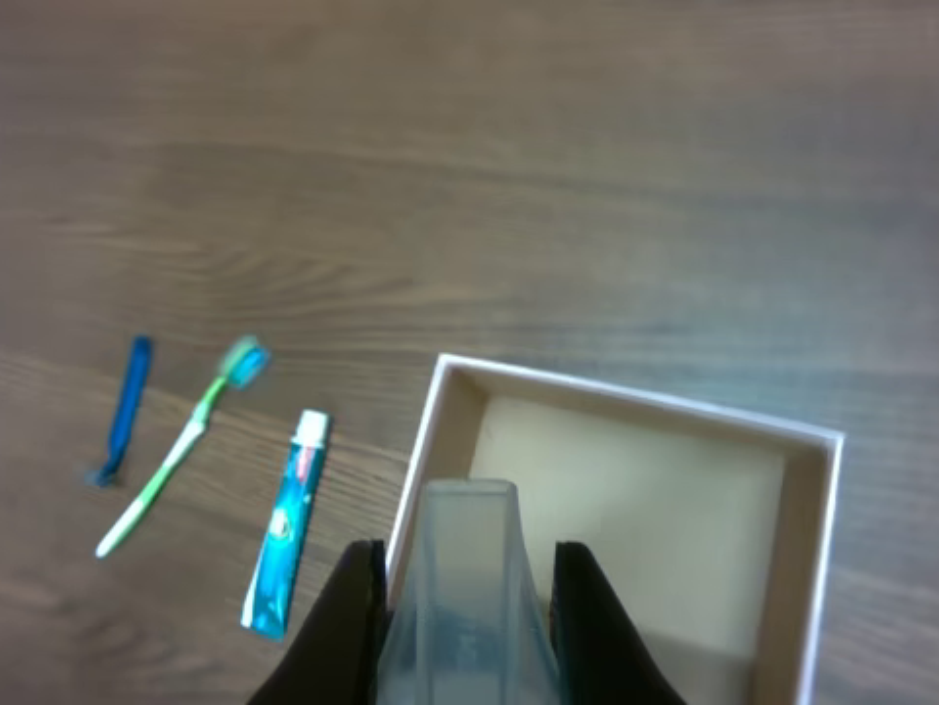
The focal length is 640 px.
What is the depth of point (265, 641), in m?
0.413
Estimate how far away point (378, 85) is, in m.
0.502
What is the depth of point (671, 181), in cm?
42.3
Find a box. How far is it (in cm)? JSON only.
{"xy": [677, 480], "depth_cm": 37.6}
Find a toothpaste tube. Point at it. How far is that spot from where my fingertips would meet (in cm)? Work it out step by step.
Where the fingertips would meet: pixel (468, 583), depth ≈ 9.5 cm
Toothpaste tube: pixel (265, 613), depth ≈ 41.2 cm
Forward = object depth - fingertip depth = 41.2 - 9.5 = 31.7 cm
Right of the fingertips ≈ -13.3 cm
Down from the fingertips ≈ 13.7 cm
Straight-line distance = √(forward² + right² + down²) = √(31.7² + (-13.3)² + 13.7²) = 37.0 cm
